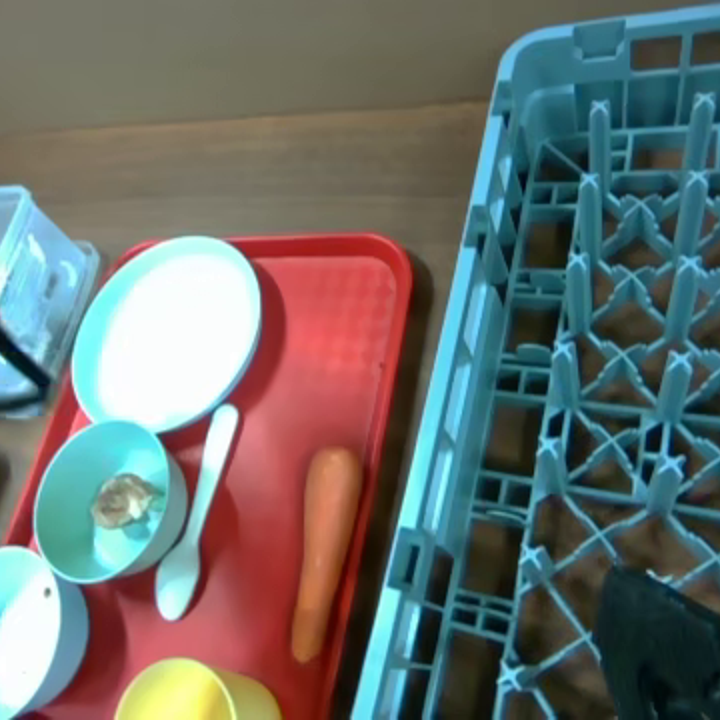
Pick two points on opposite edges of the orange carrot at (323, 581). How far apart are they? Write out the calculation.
Real size ≈ 12.4 cm
Opposite edges: (316, 654), (337, 449)
Apparent size = √((337 − 316)² + (654 − 449)²) = 206 px
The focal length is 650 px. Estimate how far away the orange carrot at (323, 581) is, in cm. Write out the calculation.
Depth = focal length × real size ÷ apparent size = 650 × 12.4 ÷ 206 = 39.1 cm
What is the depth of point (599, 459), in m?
0.37
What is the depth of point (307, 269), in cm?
52.9
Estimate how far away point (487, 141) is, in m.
0.39
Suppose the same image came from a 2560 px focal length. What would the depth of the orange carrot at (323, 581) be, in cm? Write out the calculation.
Depth = focal length × real size ÷ apparent size = 2560 × 12.4 ÷ 206 = 154.1 cm
